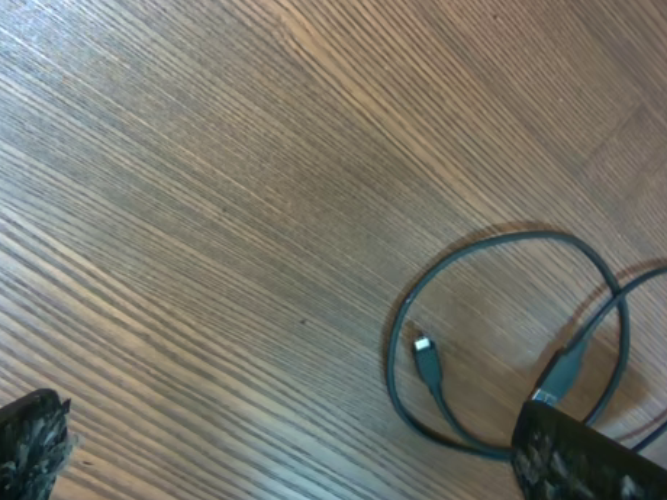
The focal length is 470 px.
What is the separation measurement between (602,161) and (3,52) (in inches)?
10.99

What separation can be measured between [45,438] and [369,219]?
167 mm

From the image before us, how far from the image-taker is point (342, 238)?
0.226 meters

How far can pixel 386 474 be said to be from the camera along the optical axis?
278mm

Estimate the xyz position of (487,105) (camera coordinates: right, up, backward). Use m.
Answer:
(0.072, 0.068, -0.228)

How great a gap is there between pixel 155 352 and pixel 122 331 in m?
0.019

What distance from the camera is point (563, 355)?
0.947 feet

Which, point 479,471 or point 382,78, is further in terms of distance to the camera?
point 479,471

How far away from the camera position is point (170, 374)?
0.220m

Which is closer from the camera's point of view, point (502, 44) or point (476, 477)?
point (502, 44)

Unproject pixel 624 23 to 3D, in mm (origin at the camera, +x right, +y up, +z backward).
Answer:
(139, 109, -237)

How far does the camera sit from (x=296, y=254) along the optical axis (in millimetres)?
221

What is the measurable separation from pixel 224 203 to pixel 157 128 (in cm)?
4.1

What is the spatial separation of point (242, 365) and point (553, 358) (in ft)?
0.603

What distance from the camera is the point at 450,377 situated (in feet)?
0.884

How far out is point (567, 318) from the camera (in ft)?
0.923

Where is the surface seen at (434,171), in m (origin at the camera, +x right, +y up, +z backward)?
(0.048, 0.037, -0.230)

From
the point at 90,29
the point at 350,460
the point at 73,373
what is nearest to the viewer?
the point at 90,29

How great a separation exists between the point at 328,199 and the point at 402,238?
0.044m

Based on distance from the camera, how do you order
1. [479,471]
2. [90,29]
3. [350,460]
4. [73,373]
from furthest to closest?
[479,471], [350,460], [73,373], [90,29]

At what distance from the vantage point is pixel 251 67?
192 millimetres

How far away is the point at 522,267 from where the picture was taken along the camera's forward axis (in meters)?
0.261

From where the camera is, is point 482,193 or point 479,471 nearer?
point 482,193
